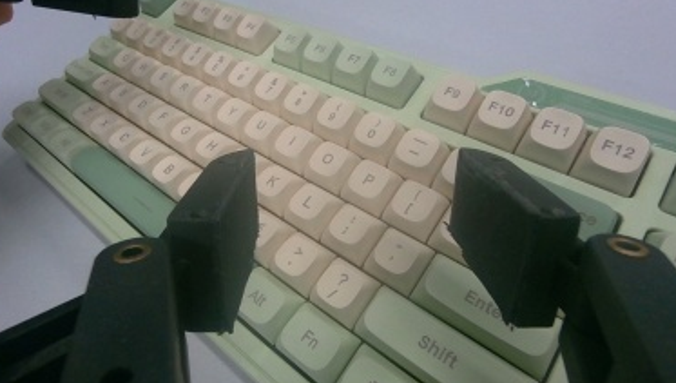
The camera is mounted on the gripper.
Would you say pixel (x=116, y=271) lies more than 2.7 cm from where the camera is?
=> yep
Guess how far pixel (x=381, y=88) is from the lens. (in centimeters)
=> 16.2
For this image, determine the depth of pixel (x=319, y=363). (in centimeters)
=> 11.7
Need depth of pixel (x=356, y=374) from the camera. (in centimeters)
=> 11.4
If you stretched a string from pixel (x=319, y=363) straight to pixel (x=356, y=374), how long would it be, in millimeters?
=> 11
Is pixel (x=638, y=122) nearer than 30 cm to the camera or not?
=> yep
